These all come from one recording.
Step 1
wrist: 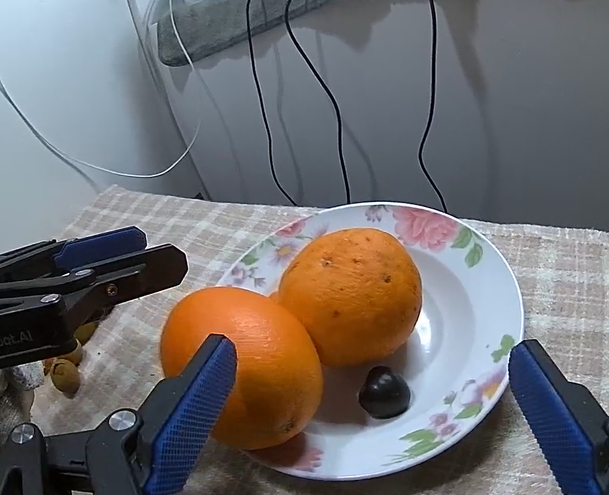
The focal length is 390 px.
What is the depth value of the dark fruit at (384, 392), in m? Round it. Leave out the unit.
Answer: 0.17
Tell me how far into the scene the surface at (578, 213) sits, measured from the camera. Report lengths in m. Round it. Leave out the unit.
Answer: 0.38
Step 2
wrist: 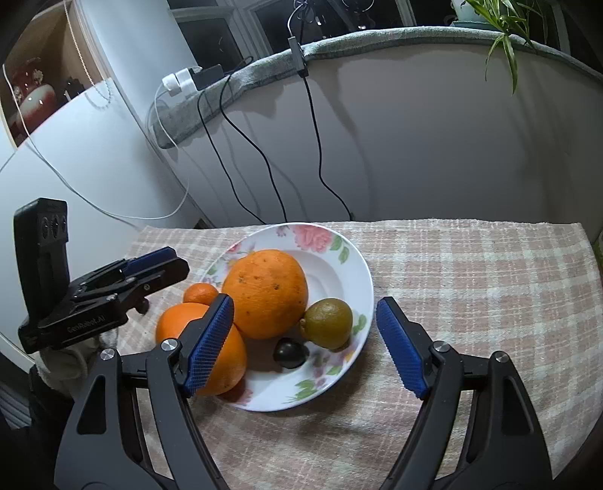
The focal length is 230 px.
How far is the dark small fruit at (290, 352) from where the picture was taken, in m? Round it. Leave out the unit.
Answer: 0.16
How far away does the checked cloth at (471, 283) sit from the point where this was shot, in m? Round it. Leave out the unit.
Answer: 0.16
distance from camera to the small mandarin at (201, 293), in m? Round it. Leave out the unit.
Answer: 0.18
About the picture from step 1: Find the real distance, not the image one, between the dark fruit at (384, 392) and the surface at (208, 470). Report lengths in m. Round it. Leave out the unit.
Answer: 0.11
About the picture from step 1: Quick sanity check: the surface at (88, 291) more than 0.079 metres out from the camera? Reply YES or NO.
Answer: YES
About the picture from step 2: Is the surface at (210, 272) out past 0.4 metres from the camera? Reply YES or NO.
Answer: NO
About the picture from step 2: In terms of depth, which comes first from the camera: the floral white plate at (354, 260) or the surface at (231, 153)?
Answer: floral white plate at (354, 260)
